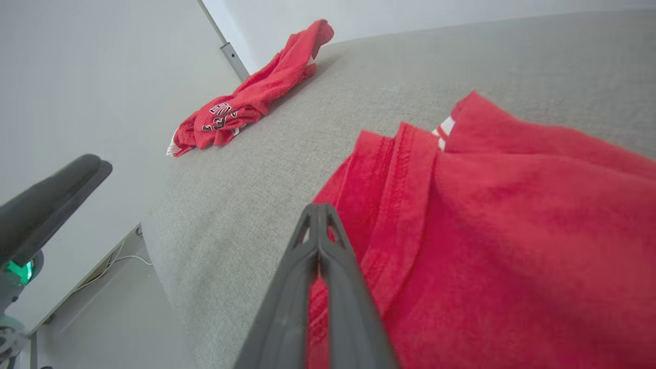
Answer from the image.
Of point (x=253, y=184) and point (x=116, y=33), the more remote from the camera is point (x=116, y=33).
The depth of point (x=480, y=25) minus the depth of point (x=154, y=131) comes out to -58.5 centimetres.
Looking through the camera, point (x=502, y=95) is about 15.9 centimetres away.
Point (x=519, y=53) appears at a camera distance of 17.9 centimetres.
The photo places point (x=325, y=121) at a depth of 24.1 centimetres.
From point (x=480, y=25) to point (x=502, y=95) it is 12.9 centimetres.
